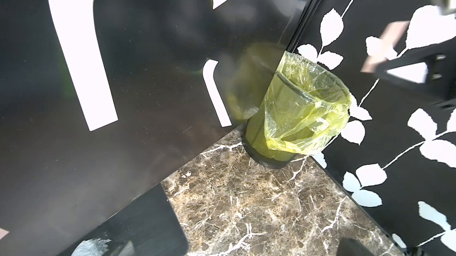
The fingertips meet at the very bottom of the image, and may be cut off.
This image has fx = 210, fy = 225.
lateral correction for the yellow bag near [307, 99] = right
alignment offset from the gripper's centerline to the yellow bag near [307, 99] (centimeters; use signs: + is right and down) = 16.8, 5.7
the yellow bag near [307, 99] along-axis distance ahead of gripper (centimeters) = 38.1
